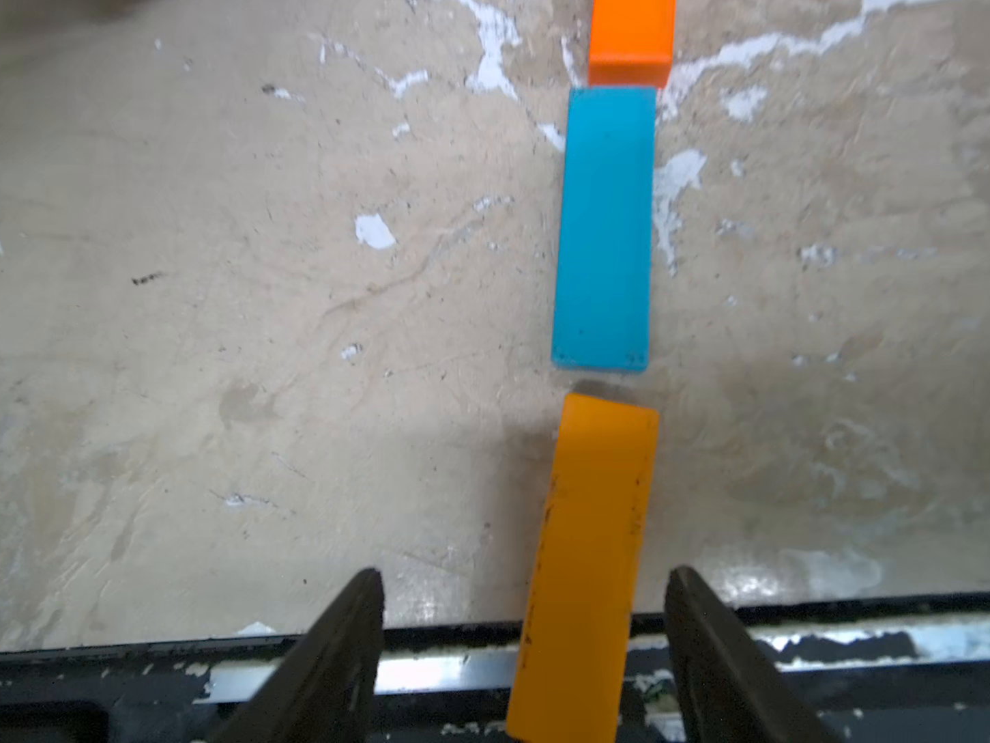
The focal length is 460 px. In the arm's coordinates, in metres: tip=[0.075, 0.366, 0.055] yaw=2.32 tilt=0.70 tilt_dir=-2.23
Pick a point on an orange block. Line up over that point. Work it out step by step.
Orange block: pixel (563, 704)
Spot straight below the gripper: (539, 556)
Offset right in the image ≈ 0.007 m
Offset up in the image ≈ -0.034 m
Image right, in the arm's axes = (cos(yaw), sin(yaw)) = (cos(2.32), sin(2.32)) = (-0.681, 0.732)
Image up, in the arm's axes = (-sin(yaw), cos(yaw)) = (-0.732, -0.681)
Move = offset right * image right + offset up * image up = 0.007 * (-0.681, 0.732) + (-0.034) * (-0.732, -0.681) = (0.020, 0.028) m
Goal = tip + move = (0.075, 0.366) + (0.020, 0.028) = (0.095, 0.394) m
Length of the move = sqrt(0.020^2 + 0.028^2) = 0.034 m
Lined up to begin with (within 0.02 m)? 0.034 >= 0.02, so no
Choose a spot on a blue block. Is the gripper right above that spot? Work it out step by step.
Blue block: pixel (604, 249)
Spot straight below the gripper: (539, 556)
Offset right in the image ≈ 0.020 m
Offset up in the image ≈ 0.085 m
Image right, in the arm's axes = (cos(yaw), sin(yaw)) = (cos(2.32), sin(2.32)) = (-0.681, 0.732)
Image up, in the arm's axes = (-sin(yaw), cos(yaw)) = (-0.732, -0.681)
Move = offset right * image right + offset up * image up = 0.020 * (-0.681, 0.732) + 0.085 * (-0.732, -0.681) = (-0.076, -0.043) m
Goal = tip + move = (0.075, 0.366) + (-0.076, -0.043) = (-0.001, 0.323) m
Length of the move = sqrt((-0.076)^2 + (-0.043)^2) = 0.087 m
Lined up (within 0.02 m)? 0.087 >= 0.02, so no
